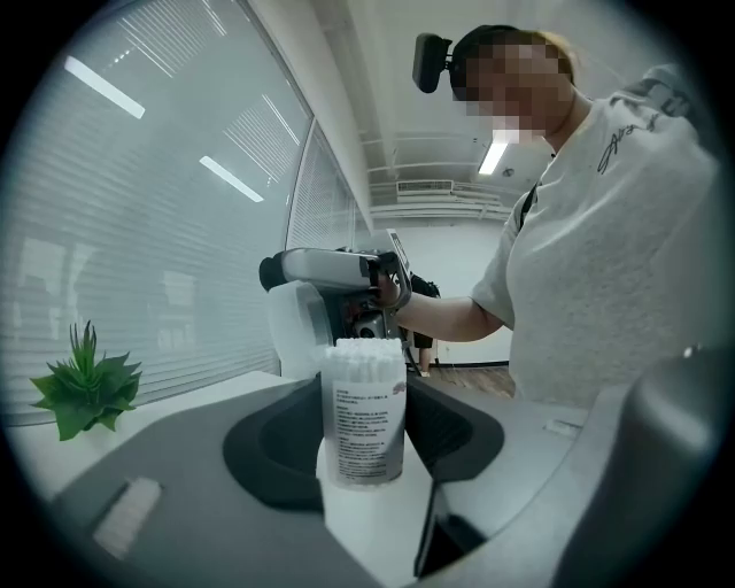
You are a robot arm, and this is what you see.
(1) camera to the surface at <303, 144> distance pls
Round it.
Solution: It's roughly 0.8 m from the lens.
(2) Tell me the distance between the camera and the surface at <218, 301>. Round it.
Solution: Roughly 0.4 m from the viewpoint.
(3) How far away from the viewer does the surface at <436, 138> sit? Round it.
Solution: Somewhere near 1.8 m.
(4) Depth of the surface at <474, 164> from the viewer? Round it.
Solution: I'd estimate 2.0 m.
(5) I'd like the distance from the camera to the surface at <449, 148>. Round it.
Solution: Maybe 2.0 m.
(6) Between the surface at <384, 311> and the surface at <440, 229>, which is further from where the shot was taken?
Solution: That would be the surface at <440, 229>.
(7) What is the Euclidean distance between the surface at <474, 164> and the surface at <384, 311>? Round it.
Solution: My estimate is 3.1 m.
